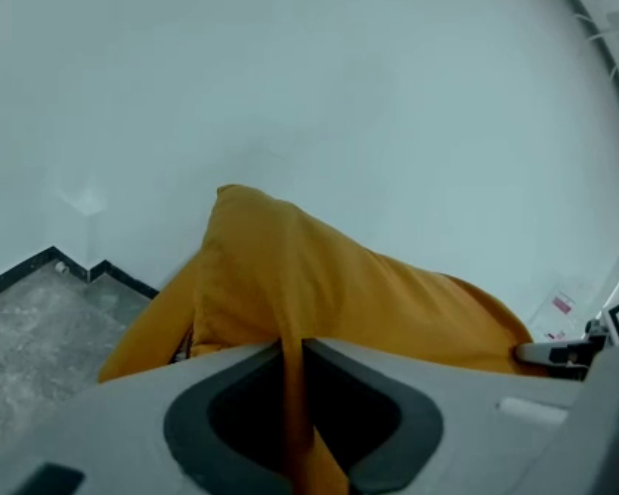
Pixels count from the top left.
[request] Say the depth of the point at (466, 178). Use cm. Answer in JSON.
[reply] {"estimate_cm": 80.3}
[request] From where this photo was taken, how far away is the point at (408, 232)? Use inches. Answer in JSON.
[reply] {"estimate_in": 35.5}
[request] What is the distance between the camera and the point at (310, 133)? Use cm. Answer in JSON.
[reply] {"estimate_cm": 72.0}
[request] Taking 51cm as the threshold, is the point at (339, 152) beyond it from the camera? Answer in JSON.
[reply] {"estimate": true}
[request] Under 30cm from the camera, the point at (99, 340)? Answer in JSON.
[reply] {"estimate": false}
